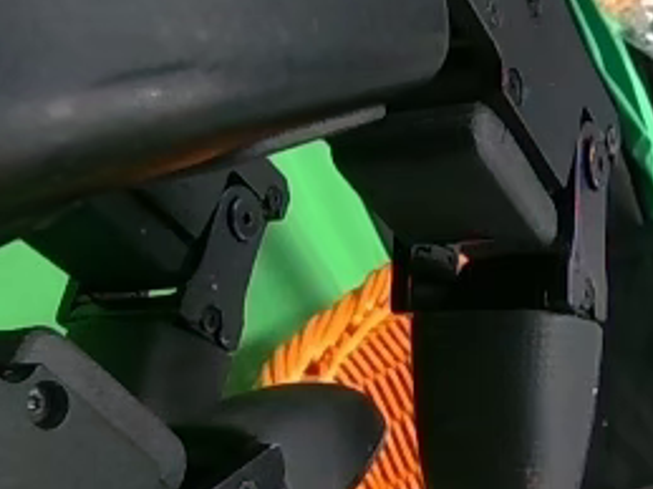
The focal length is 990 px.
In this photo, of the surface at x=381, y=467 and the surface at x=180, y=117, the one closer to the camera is the surface at x=180, y=117.
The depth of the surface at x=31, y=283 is 32.2 cm.
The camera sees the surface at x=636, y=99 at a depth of 88.6 cm.
